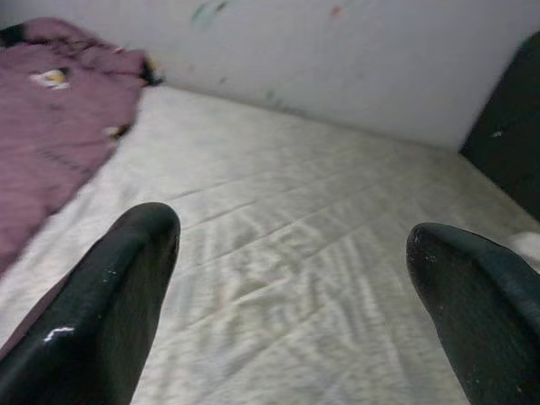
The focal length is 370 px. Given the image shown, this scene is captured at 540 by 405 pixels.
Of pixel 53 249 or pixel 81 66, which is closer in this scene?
pixel 53 249

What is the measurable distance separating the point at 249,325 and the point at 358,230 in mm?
392

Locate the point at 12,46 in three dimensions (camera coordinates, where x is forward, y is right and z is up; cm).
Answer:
(110.6, -77.2, 46.7)

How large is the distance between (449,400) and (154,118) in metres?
0.96

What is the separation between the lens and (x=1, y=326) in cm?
45.0

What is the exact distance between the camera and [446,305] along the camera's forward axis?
84mm

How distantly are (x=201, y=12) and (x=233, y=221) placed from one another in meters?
0.84

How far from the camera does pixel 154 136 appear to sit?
3.189 ft

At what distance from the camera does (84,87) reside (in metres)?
1.02

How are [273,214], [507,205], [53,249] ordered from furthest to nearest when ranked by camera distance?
[507,205] → [273,214] → [53,249]

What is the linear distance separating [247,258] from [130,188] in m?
0.29

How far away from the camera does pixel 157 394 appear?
0.43 meters

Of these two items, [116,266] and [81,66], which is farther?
[81,66]

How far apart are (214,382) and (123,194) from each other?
16.84 inches

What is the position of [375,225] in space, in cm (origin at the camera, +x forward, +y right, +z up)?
(87.9, 25.2, -5.5)

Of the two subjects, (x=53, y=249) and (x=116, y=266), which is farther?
(x=53, y=249)

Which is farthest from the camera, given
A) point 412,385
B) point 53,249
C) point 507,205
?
point 507,205

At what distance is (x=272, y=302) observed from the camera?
59.2 centimetres

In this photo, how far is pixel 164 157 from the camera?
0.89 meters

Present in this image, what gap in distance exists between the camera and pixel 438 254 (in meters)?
0.09

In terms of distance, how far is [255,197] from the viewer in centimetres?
84.5

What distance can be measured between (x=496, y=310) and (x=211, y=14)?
1.35 metres

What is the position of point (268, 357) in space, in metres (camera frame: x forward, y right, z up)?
(0.505, -0.002, -0.214)
